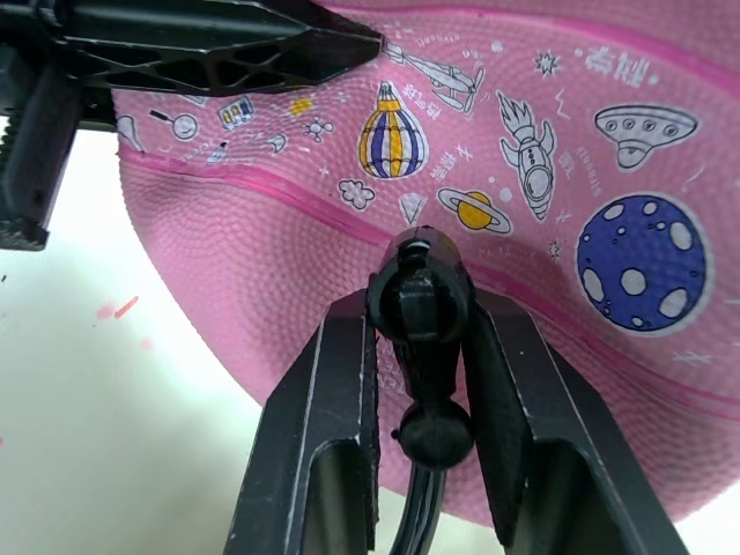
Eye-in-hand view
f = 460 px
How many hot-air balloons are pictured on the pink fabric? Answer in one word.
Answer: One
How much is the width of the blue planet sticker at 643,259 (centimetres)? Leave out the unit.
Answer: 2.4
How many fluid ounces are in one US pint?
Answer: 16 US fluid ounces
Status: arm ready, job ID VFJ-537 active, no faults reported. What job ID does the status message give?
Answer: Job ID VFJ-537
How far back from the lens is the blue planet sticker at 643,259 (centimetres)? Leave out the unit.
Answer: 8.6
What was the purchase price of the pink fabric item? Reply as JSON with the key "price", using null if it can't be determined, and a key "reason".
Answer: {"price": null, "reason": "The photo does not show what the item cost."}
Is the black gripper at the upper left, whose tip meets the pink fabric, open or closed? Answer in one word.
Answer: Closed
